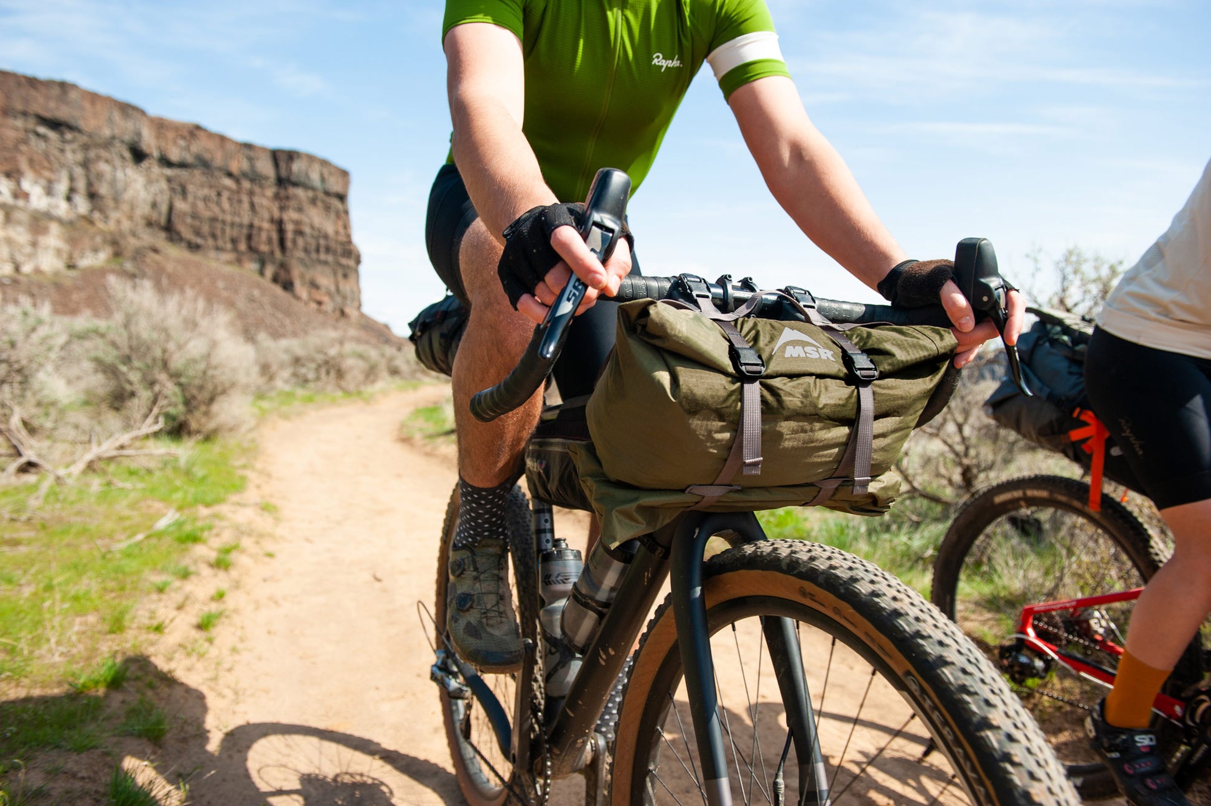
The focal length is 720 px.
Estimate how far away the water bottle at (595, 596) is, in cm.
156.5
